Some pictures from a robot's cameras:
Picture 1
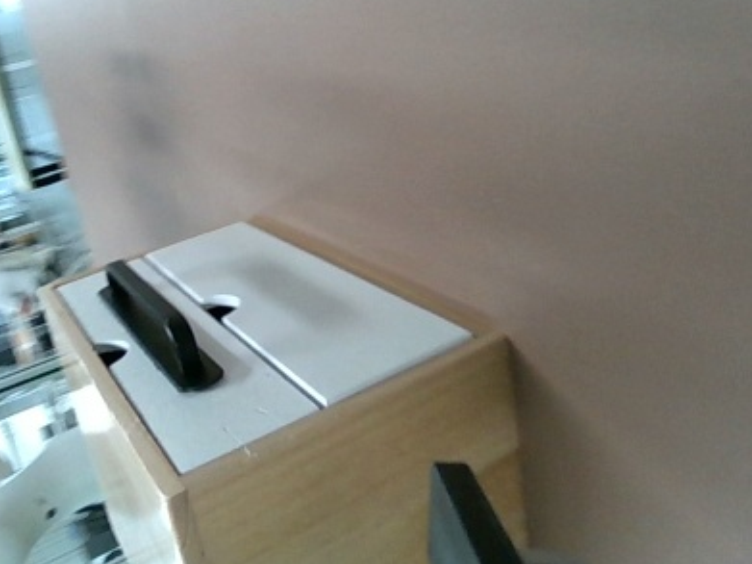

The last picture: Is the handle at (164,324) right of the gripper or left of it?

left

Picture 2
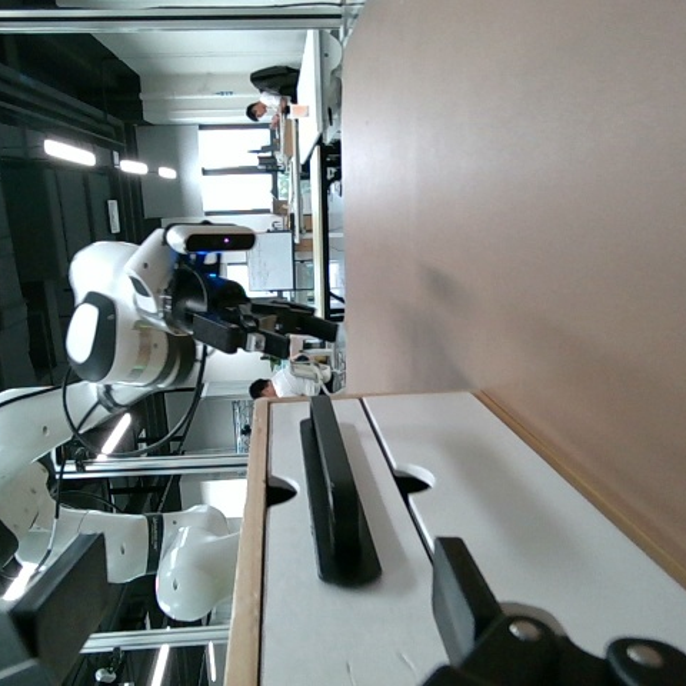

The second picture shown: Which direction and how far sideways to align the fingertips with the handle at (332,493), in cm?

right 2.2 centimetres

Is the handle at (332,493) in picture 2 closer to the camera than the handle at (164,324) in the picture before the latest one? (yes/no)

yes

